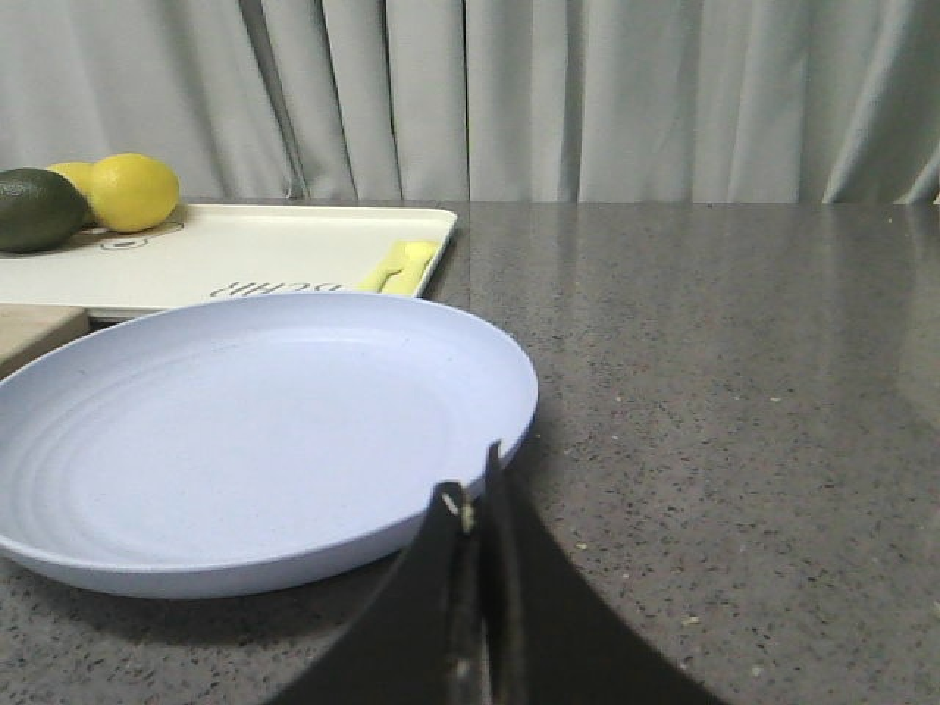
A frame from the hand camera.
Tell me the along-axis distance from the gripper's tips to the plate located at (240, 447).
Still 18.0 centimetres.
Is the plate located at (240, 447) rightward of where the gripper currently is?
no
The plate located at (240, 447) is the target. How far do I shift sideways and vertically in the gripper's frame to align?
You'd move 10.2 centimetres left and 8.5 centimetres down.
